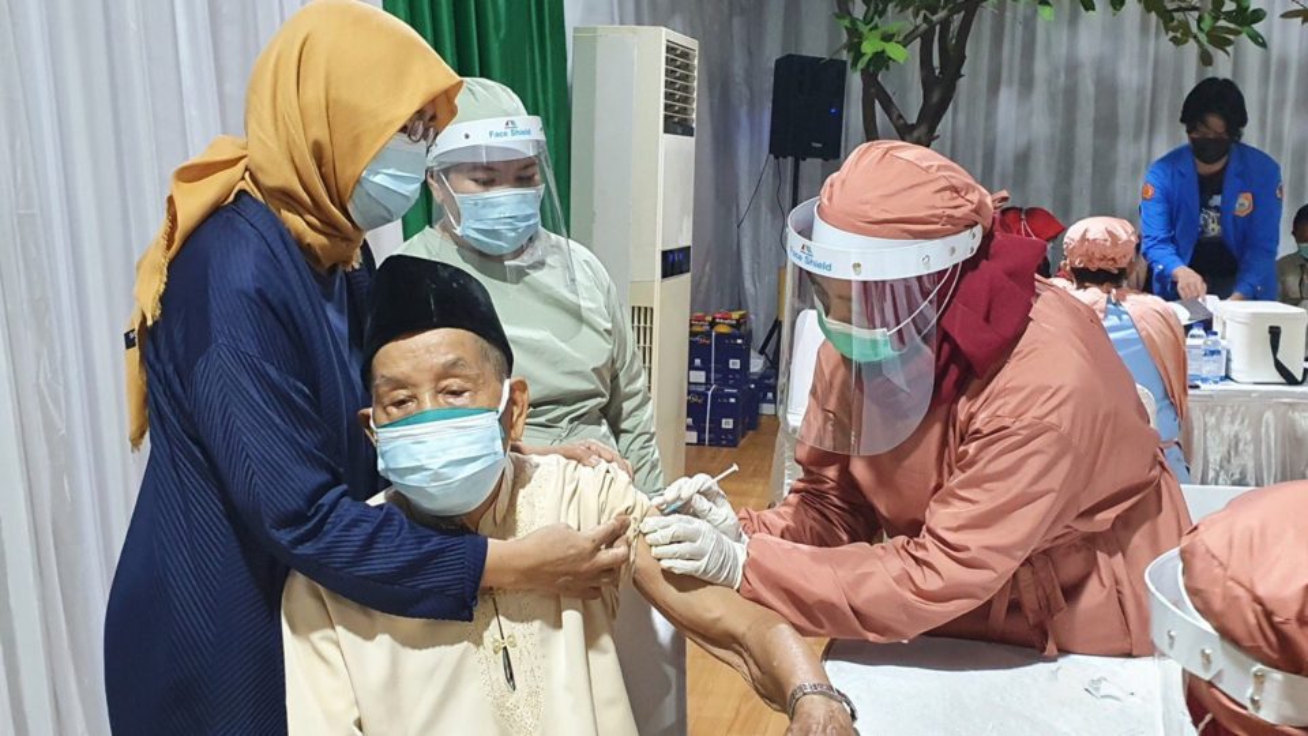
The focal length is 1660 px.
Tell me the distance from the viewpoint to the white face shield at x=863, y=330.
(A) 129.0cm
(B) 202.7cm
(B) 202.7cm
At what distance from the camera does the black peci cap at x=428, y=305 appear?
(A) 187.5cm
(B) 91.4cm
(A) 187.5cm
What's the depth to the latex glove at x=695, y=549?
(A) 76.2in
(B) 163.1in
(A) 76.2in
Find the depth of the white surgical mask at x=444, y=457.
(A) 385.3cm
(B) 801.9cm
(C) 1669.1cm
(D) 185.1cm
(D) 185.1cm
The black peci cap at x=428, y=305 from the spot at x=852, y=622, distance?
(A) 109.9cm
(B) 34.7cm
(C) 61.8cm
(C) 61.8cm
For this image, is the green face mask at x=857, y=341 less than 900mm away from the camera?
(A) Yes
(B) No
(B) No
